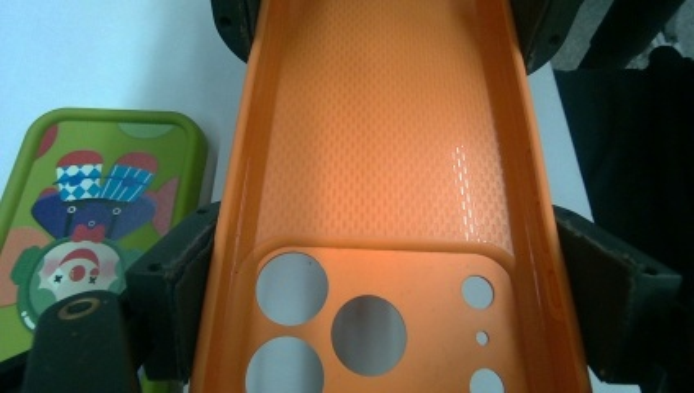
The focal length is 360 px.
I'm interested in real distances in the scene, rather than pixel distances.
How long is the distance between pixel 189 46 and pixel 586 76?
31.1 cm

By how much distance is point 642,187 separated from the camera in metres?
0.264

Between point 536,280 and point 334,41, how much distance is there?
0.268 feet

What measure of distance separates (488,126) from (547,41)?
3.0cm

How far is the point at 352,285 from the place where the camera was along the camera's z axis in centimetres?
7.8

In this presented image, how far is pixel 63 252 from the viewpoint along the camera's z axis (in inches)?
5.46

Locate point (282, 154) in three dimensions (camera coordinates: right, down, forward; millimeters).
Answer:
(-16, -11, 89)

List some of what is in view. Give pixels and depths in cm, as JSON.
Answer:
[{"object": "orange phone case", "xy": [385, 154], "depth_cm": 9.0}]

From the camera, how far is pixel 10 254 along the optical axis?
0.137 m

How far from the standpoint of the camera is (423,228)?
0.272 ft

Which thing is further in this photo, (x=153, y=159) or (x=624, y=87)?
(x=624, y=87)

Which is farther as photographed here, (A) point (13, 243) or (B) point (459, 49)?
(A) point (13, 243)

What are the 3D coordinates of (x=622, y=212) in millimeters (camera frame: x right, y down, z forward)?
(206, 11, 264)

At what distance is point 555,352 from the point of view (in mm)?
71

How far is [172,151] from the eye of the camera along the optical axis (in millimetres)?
156

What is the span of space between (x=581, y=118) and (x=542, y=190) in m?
0.264

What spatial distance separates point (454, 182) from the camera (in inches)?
3.44

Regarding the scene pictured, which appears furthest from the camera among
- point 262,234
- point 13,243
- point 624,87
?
point 624,87
